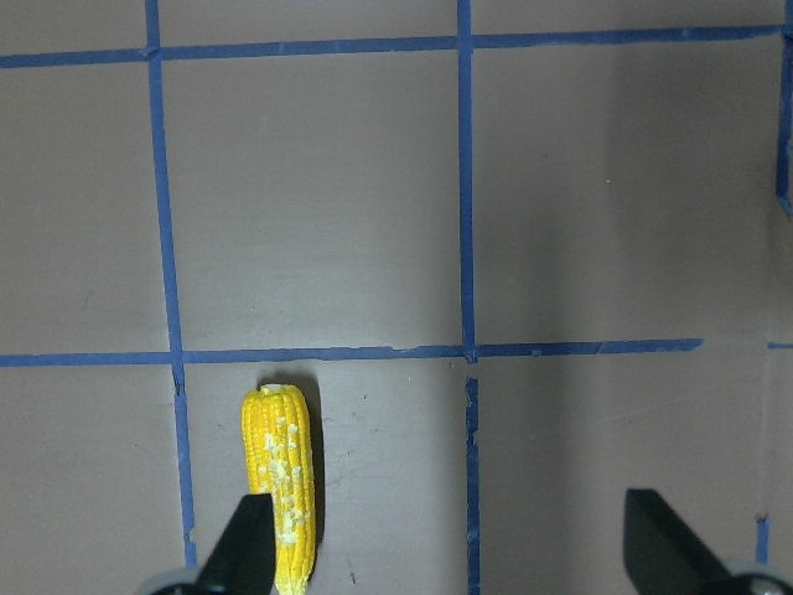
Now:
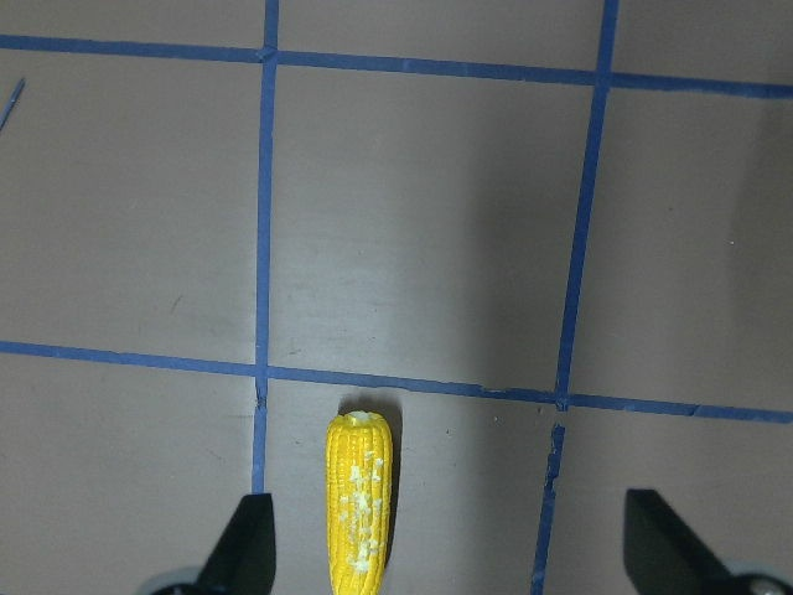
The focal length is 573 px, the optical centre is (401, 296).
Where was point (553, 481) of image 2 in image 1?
[473, 435]
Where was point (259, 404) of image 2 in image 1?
[178, 391]
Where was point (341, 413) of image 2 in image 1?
[257, 388]
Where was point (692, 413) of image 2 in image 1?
[596, 351]
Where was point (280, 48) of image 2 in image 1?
[163, 45]
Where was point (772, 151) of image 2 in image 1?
[631, 92]
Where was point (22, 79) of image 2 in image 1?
out of view
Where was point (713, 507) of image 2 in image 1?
[632, 443]
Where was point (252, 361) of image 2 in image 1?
[166, 348]
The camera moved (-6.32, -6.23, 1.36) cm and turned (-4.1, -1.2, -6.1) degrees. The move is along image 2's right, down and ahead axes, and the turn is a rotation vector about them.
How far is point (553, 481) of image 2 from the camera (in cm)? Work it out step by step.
Match in image 1: (473, 435)
Lens distortion: small
Corrected for the turn = (473, 435) rotated by (4.1, 1.2, 6.1) degrees = (471, 400)
Disparity in x = 471 - 553 = -82 px
Pixels from centre = 471 - 401 = 70 px
Depth = (focal length · move right - pixels from centre · move ahead) / disparity = (573 · (-6.32) - 70 · 1.36) / (-82) = (-3621.36 - 95.2) / (-82) = -3716.56 / (-82) = 45.3 cm
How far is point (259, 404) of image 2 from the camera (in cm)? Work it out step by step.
Match in image 1: (178, 391)
Lens distortion: small
Corrected for the turn = (178, 391) rotated by (4.1, 1.2, 6.1) degrees = (187, 326)
Disparity in y = 326 - 404 = -78 px
Pixels from centre = 326 - 296 = 30 px
Depth = (focal length · move down - pixels from centre · move ahead) / disparity = (573 · (-6.23) - 30 · 1.36) / (-78) = (-3569.79 - 40.8) / (-78) = -3610.59 / (-78) = 46.3 cm
